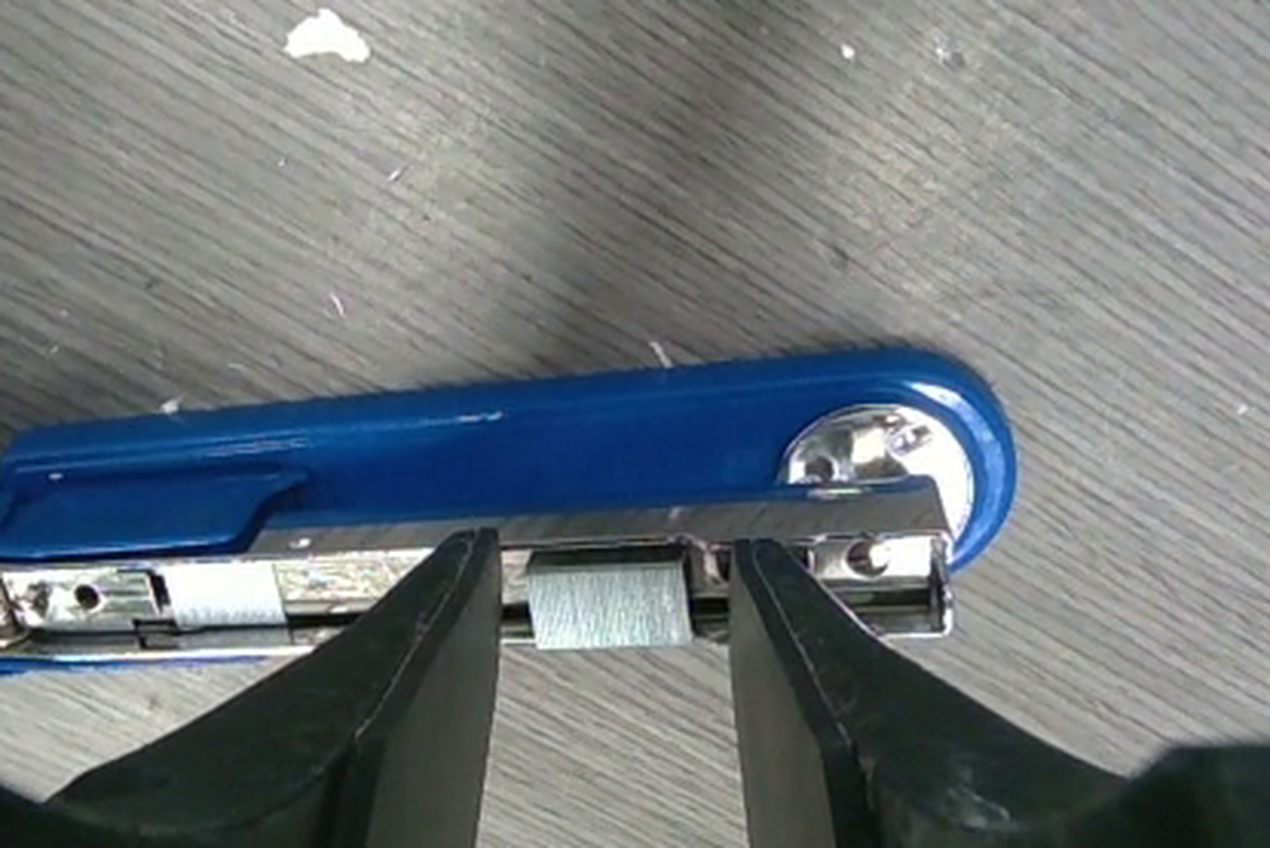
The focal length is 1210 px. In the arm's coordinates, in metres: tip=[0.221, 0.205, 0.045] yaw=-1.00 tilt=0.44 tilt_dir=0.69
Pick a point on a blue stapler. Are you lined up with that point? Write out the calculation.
Blue stapler: at (227, 534)
Going straight down, the gripper lands at: (616, 528)
Gap right in the picture ≈ -0.053 m
Gap up in the picture ≈ -0.004 m
Picture right, in the arm's axes = (cos(yaw), sin(yaw)) = (cos(-1.00), sin(-1.00)) = (0.540, -0.841)
Picture up, in the arm's axes = (-sin(yaw), cos(yaw)) = (0.841, 0.540)
Move = gap right · picture right + gap up · picture up = -0.053 · (0.540, -0.841) + (-0.004) · (0.841, 0.540) = (-0.032, 0.042) m
New position = tip + move = (0.221, 0.205) + (-0.032, 0.042) = (0.189, 0.247) m
Length of the move = √((-0.032)² + 0.042²) = 0.053 m
Lined up (within 0.02 m)? 0.053 ≥ 0.02, so no
